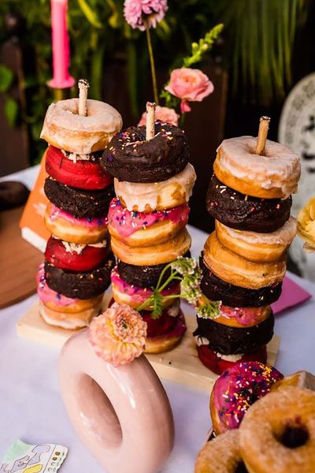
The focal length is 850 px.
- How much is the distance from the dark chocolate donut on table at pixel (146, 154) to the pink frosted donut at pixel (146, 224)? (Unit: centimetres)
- 8.5 centimeters.
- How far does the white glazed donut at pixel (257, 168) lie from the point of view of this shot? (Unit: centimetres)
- 85.1 centimeters.
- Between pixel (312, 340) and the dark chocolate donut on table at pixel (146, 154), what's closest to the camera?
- The dark chocolate donut on table at pixel (146, 154).
